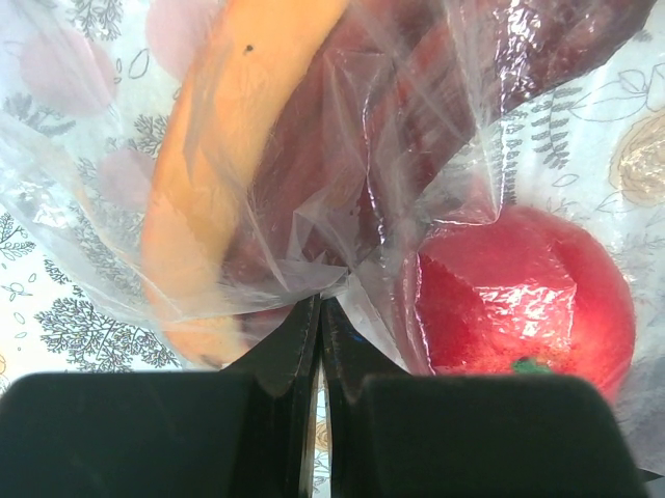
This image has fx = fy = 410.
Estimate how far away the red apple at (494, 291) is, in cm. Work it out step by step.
True size ≈ 7.5 cm
Edge pixels: (404, 277), (632, 313)
Apparent size = sqrt((632 - 404)^2 + (313 - 277)^2) = 231 px
Distance from the camera = focal length * true size / apparent size = 410 * 7.5 / 231 = 13.3 cm
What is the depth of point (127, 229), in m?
0.168
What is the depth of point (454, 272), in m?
0.129
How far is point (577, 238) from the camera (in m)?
0.131
